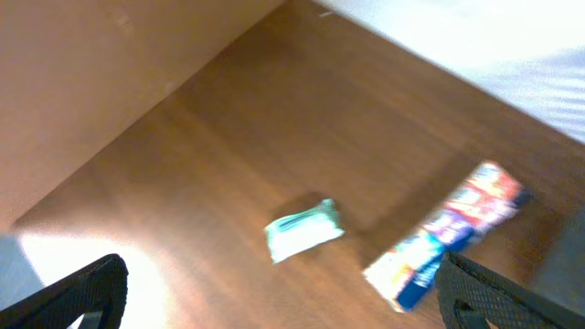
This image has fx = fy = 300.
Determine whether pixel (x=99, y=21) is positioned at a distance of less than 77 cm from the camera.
Yes
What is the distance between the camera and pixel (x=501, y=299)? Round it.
7 cm
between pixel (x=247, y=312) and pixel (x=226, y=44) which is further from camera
Pixel (x=226, y=44)
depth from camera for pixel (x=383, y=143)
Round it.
56 cm
